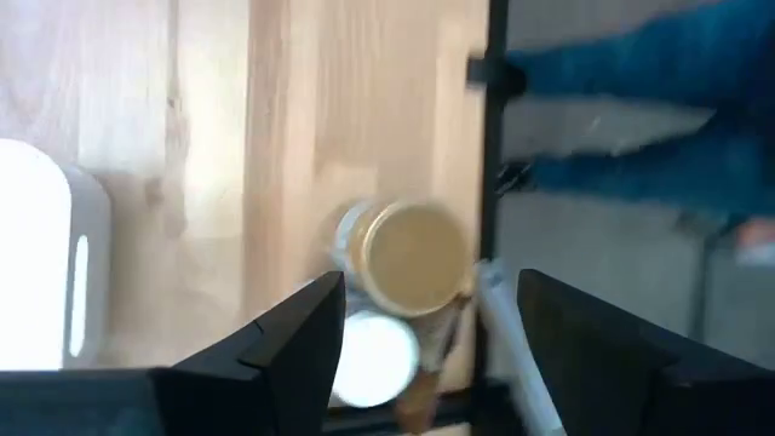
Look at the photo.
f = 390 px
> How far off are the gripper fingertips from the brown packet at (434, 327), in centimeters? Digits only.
9.5
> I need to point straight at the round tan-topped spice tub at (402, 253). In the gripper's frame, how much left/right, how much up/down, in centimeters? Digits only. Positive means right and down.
-0.5, 2.2
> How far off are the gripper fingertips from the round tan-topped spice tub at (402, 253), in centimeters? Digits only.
7.7
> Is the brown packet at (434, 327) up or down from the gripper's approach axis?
down
